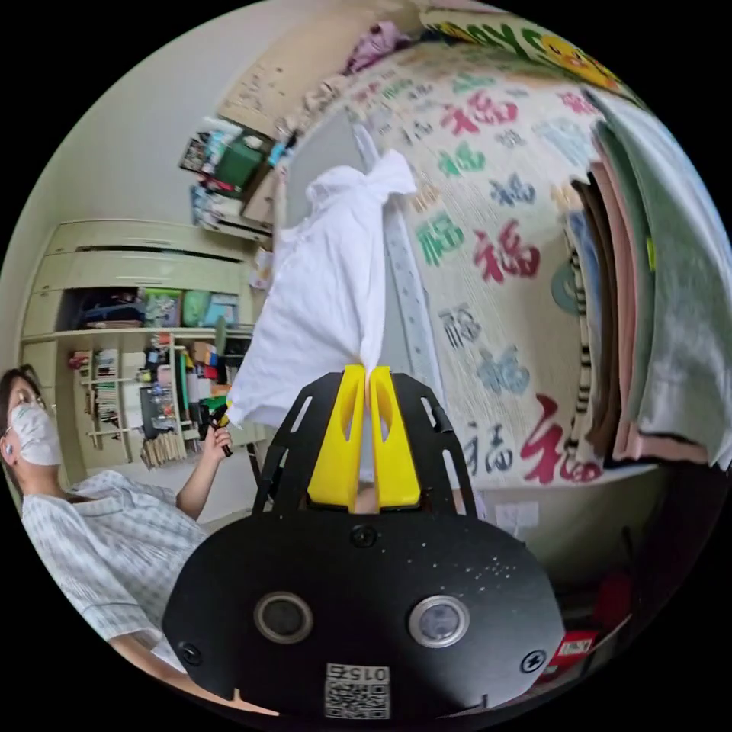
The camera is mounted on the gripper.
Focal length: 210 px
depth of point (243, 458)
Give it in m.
I'd say 2.894 m.
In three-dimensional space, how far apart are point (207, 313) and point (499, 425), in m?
Estimated: 3.257 m.
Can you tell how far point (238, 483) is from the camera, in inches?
I'd say 108.2 in.
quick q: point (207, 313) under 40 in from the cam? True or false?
False.
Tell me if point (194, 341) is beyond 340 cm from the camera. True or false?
False.
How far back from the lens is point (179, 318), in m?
That's 2.044 m.
